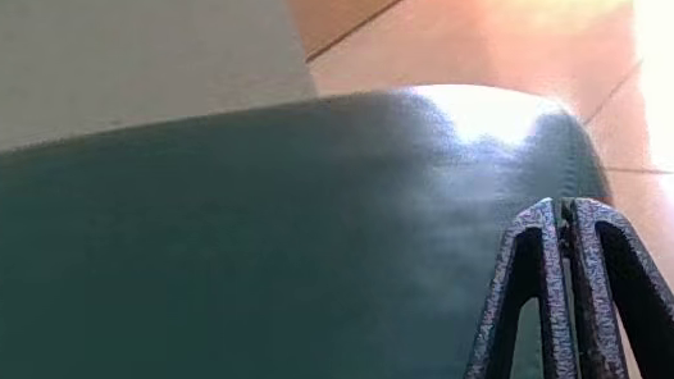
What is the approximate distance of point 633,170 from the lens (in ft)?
4.58

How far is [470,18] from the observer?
7.797 feet

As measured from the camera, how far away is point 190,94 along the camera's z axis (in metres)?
0.79

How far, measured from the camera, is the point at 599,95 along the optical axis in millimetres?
1695

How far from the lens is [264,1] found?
847 millimetres

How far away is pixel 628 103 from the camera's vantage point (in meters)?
1.62

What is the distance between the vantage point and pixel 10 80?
2.210ft

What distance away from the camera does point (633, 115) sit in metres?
1.57

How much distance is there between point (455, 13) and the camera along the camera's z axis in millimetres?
2463
